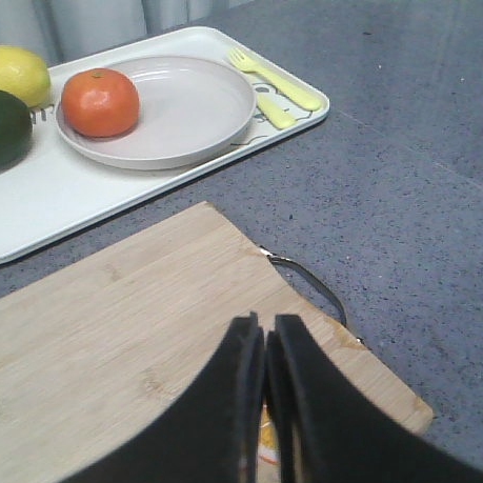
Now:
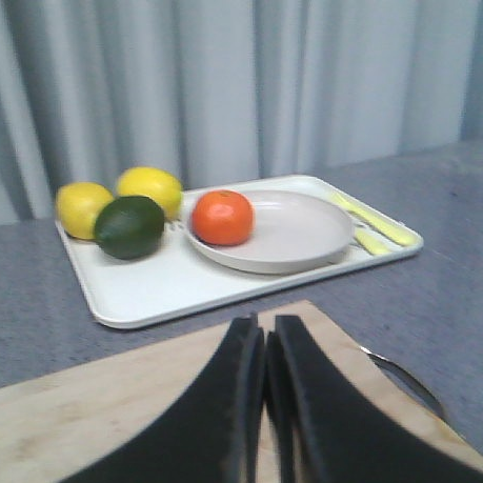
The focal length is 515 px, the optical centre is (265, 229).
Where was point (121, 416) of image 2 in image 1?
[0, 379]
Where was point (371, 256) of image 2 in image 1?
[277, 130]
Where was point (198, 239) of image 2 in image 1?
[74, 133]
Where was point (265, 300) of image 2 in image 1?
[160, 202]
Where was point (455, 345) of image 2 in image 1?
[359, 228]
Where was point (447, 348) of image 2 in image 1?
[351, 233]
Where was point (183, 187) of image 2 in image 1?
[52, 59]
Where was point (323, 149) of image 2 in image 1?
out of view
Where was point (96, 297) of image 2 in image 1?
out of view
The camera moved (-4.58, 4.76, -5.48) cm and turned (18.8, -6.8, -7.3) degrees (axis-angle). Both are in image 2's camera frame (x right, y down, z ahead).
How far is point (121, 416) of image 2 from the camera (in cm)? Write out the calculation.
Match in image 1: (0, 379)
Lens distortion: small
Corrected for the turn = (0, 379) rotated by (-18.8, 6.8, 7.3) degrees = (11, 536)
Parallax in y = 536 − 416 = 120 px
Pixels from centre = 536 − 229 = 307 px
Depth = (focal length × move down − pixels from centre × move ahead) ÷ parallax = (515 × 4.76 − 307 × (-5.48)) ÷ 120 = (2451.4 − (-1682.36)) ÷ 120 = 4133.76 ÷ 120 = 34.4 cm
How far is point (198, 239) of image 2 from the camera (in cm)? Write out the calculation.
Match in image 1: (74, 133)
Lens distortion: small
Corrected for the turn = (74, 133) rotated by (-18.8, 6.8, 7.3) degrees = (146, 285)
Parallax in x = 146 − 198 = -52 px
Pixels from centre = 146 − 265 = -119 px
Depth = (focal length × move right − pixels from centre × move ahead) ÷ parallax = (515 × (-4.58) − (-119) × (-5.48)) ÷ (-52) = (-2358.7 − 652.12) ÷ (-52) = -3010.82 ÷ (-52) = 57.9 cm
